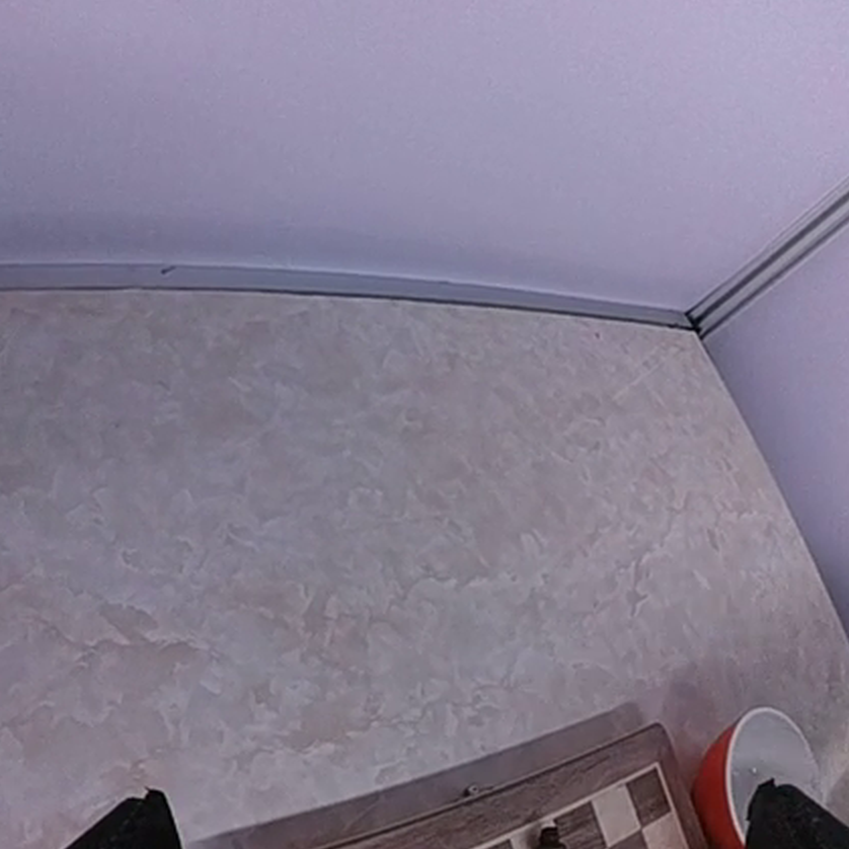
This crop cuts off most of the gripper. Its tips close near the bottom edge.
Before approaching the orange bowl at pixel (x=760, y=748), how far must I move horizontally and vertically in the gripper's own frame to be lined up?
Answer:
21.9 centimeters to the right; 27.7 centimeters down
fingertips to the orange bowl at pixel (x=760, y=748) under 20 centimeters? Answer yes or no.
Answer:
no
